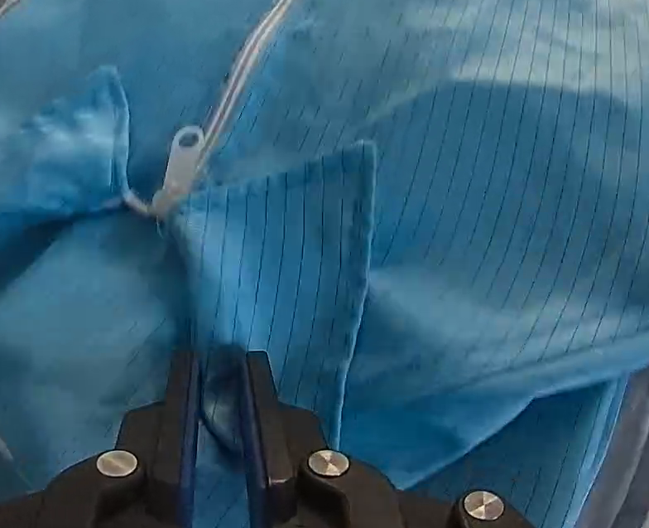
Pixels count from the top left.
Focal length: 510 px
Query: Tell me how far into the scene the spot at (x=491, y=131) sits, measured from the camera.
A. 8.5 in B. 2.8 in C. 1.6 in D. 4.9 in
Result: D.
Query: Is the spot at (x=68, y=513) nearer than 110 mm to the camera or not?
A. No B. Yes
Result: B.
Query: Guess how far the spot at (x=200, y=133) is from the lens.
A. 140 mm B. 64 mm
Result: A.
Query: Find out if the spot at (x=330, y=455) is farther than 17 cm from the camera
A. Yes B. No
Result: B.
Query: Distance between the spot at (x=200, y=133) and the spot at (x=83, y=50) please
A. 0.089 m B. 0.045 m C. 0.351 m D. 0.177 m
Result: A.
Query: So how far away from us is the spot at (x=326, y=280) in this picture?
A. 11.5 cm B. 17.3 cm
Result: A.
